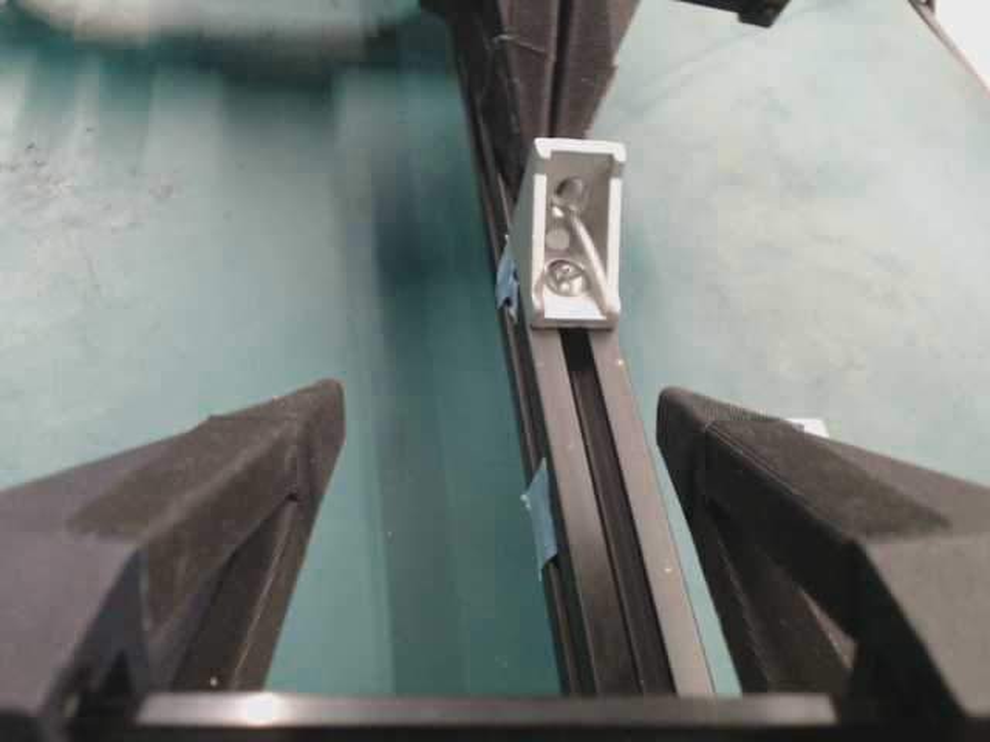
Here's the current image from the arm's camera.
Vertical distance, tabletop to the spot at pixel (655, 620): 4 centimeters
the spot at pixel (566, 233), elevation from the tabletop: 4 centimeters
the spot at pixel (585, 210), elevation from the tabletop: 5 centimeters
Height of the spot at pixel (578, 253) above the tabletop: 4 centimeters
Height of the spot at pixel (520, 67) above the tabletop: 6 centimeters
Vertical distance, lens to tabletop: 18 centimeters
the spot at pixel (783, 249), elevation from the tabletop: 0 centimeters
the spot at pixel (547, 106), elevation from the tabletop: 6 centimeters
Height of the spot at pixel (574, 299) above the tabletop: 4 centimeters
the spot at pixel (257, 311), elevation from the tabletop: 0 centimeters
